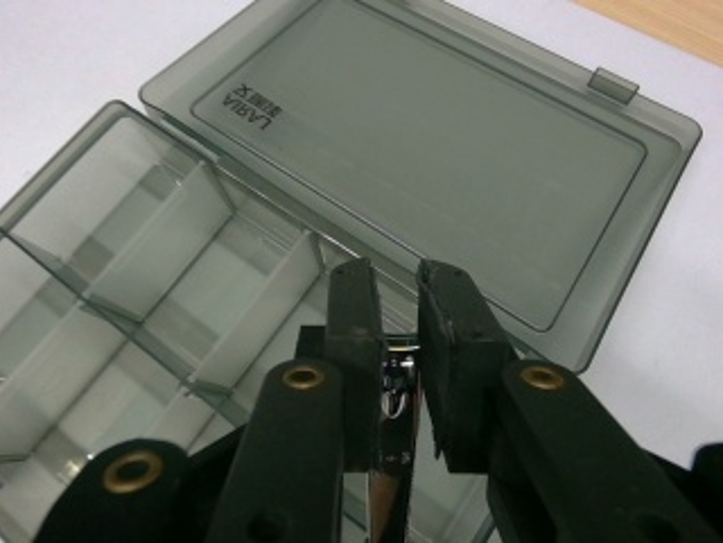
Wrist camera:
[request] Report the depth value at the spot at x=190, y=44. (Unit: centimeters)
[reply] 24.9cm
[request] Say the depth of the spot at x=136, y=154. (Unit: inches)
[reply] 8.2in
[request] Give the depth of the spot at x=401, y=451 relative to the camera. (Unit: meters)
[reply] 0.089m
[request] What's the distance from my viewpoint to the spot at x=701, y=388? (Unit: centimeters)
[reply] 18.5cm
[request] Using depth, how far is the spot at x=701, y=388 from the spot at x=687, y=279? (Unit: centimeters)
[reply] 4.3cm
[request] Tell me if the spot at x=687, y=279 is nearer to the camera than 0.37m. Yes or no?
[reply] yes
